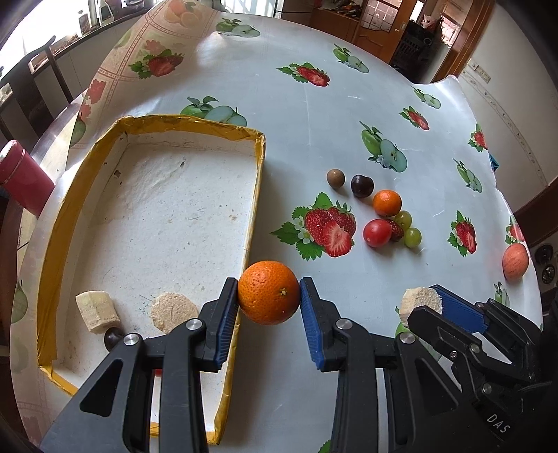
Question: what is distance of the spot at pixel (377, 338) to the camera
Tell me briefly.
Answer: 7.1 cm from the camera.

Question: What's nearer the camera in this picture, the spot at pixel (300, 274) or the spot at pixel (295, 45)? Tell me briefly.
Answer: The spot at pixel (300, 274) sits closer.

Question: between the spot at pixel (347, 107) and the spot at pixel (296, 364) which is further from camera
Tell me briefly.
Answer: Looks like the spot at pixel (347, 107).

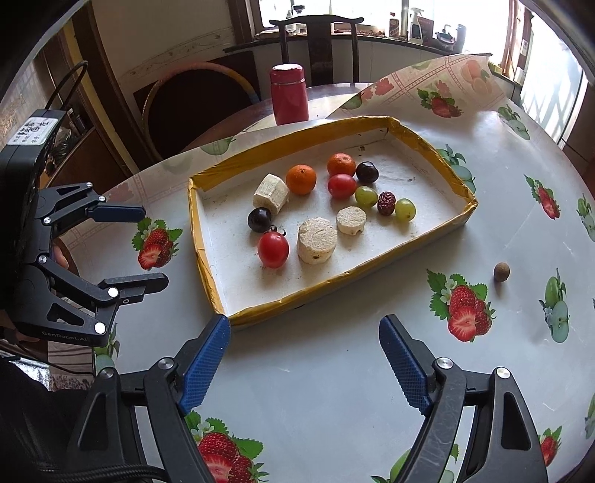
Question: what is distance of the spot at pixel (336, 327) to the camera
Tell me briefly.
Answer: 19.1 cm from the camera.

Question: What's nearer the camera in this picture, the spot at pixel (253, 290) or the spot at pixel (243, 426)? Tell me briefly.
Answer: The spot at pixel (243, 426) sits closer.

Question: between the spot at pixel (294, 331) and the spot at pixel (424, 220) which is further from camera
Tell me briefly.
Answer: Looks like the spot at pixel (424, 220).

